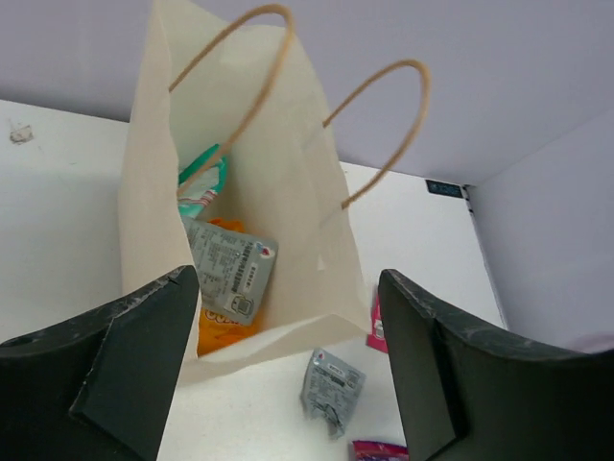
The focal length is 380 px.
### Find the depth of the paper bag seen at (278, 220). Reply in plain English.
374 mm or so.

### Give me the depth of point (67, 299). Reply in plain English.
Roughly 440 mm from the viewpoint.

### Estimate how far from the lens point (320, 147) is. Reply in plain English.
Approximately 304 mm.

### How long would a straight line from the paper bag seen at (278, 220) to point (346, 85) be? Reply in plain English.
My estimate is 286 mm.

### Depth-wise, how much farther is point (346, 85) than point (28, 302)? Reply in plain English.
Close to 131 mm.

